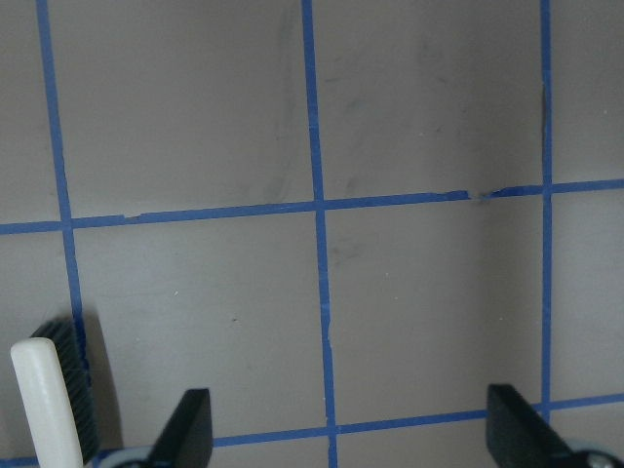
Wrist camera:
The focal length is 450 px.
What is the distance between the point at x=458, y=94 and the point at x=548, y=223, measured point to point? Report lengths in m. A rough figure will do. 0.17 meters
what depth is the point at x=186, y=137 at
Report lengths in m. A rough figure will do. 0.43 meters
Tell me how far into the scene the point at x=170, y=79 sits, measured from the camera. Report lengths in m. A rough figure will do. 0.43 meters
